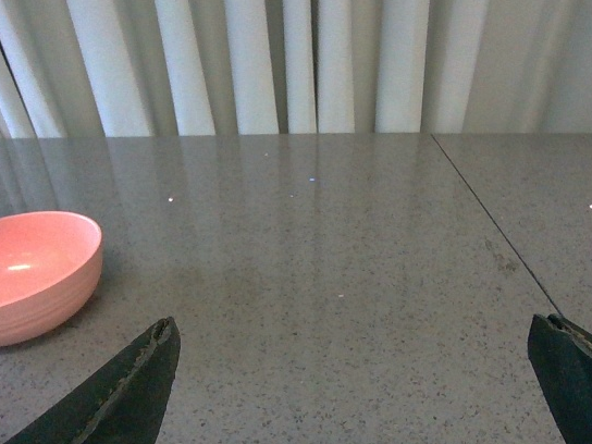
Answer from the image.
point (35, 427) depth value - 7 cm
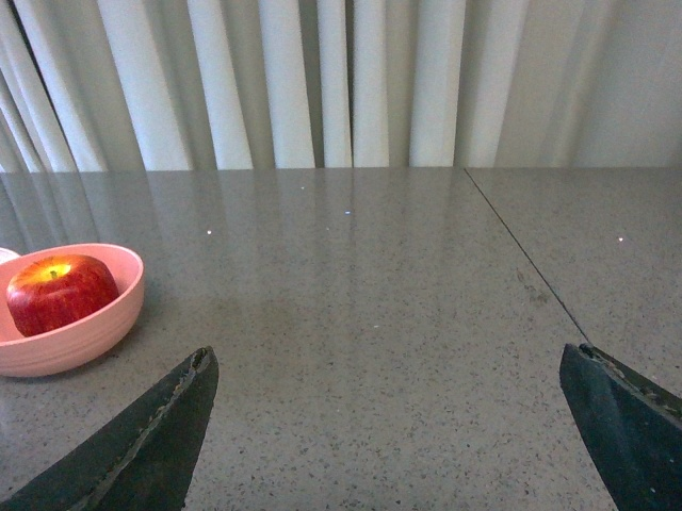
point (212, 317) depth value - 38 cm
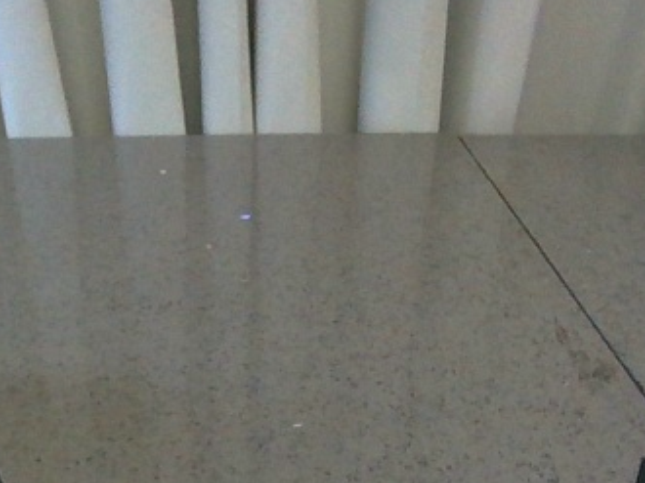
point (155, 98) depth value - 72 cm
